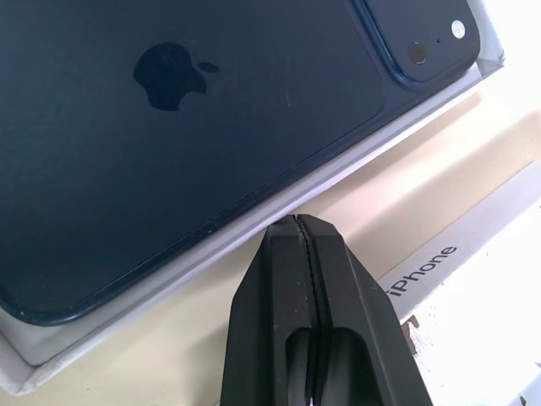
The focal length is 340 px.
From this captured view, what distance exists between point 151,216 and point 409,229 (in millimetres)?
99

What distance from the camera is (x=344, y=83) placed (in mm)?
98

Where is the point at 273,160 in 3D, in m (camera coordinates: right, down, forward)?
(0.001, -0.012, 0.091)

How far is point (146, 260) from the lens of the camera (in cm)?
8.2

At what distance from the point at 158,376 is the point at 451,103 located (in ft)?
0.432

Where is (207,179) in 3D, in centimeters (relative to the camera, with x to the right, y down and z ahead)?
(-1.6, -0.6, 8.5)

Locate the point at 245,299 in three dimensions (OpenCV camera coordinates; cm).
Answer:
(-0.5, 1.9, 6.5)

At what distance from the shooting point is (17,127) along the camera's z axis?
2.91 inches

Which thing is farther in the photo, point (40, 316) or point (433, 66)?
point (433, 66)

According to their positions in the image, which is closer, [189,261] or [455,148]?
[189,261]

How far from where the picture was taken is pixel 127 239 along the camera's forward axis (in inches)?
3.17

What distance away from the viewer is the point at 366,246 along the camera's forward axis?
126 millimetres

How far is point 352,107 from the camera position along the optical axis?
99 mm

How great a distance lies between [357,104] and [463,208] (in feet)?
0.257

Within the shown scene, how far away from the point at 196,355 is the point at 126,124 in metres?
0.073

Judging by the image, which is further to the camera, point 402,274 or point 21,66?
point 402,274

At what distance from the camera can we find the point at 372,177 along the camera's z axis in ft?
0.420

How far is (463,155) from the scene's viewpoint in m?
0.146

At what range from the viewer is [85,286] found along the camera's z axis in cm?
7.9

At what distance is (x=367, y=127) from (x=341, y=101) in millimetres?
12

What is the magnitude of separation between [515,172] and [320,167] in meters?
0.116
